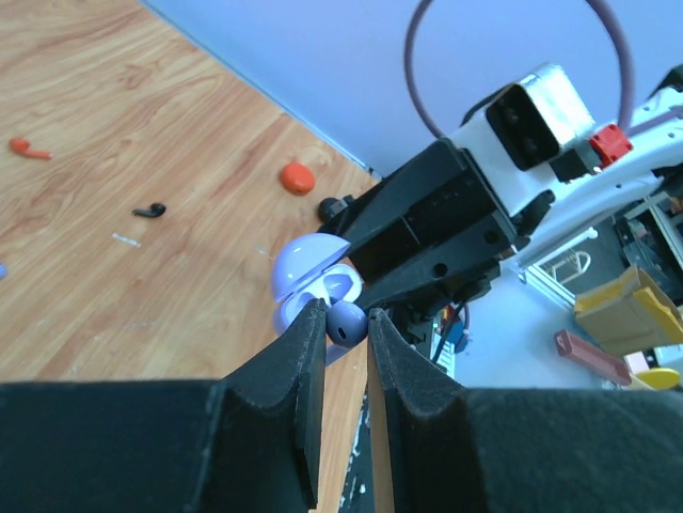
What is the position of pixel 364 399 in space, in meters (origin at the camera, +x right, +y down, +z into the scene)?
(0.018, 0.154, 0.461)

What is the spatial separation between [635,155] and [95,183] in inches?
20.45

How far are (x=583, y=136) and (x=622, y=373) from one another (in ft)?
2.62

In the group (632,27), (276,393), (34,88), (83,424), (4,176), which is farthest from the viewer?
(632,27)

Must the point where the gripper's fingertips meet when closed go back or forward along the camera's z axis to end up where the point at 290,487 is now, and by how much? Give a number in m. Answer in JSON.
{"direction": "back", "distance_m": 0.081}

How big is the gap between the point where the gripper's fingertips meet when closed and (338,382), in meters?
0.33

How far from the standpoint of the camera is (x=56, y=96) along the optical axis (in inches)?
17.55

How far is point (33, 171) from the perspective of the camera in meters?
0.39

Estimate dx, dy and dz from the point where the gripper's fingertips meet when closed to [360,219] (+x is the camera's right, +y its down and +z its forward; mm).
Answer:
(7, -40, 75)

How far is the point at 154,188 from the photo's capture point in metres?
0.46

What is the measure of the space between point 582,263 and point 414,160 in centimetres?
268.8

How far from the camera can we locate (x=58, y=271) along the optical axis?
0.35m

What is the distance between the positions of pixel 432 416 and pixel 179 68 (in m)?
0.67

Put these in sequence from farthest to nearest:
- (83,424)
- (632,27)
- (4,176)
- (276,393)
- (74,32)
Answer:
1. (632,27)
2. (74,32)
3. (4,176)
4. (276,393)
5. (83,424)

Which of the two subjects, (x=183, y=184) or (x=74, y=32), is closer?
(x=183, y=184)

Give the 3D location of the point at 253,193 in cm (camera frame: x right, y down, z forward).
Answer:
(-12.2, -8.6, 53.9)

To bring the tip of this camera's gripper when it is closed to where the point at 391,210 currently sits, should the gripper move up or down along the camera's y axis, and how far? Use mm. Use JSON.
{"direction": "up", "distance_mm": 46}

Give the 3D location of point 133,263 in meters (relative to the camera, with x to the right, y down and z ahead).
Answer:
(-0.204, 0.003, 0.394)

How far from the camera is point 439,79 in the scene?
0.69 meters

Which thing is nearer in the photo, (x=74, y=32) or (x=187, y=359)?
(x=187, y=359)

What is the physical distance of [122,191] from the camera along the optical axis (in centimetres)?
42.9

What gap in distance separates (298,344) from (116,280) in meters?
0.34

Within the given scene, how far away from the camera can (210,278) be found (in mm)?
434

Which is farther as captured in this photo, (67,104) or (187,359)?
(67,104)

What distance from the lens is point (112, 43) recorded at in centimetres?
54.2

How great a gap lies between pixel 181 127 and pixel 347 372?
1.210 ft

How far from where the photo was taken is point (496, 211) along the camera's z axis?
8.89 inches
